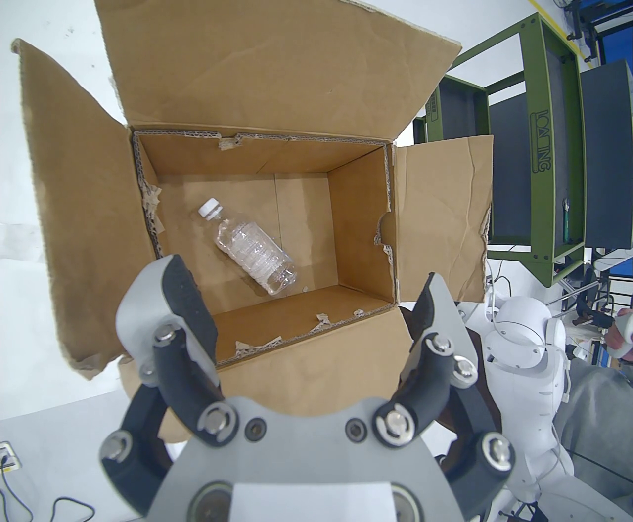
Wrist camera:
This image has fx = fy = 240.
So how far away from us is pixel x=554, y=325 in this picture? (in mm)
315

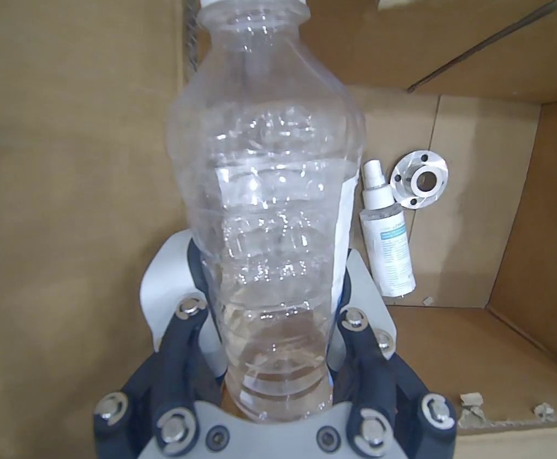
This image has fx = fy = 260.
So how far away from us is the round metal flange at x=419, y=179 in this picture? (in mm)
274

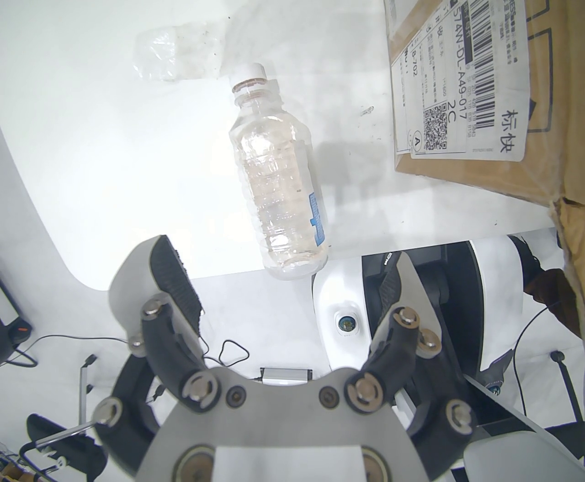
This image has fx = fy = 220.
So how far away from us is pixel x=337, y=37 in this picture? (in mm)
180

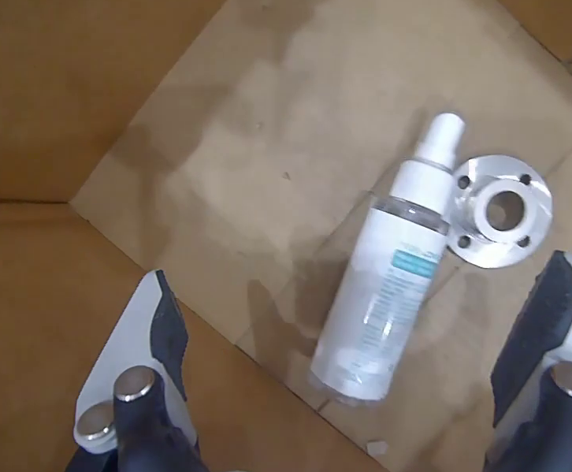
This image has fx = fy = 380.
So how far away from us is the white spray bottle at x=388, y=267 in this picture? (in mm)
157

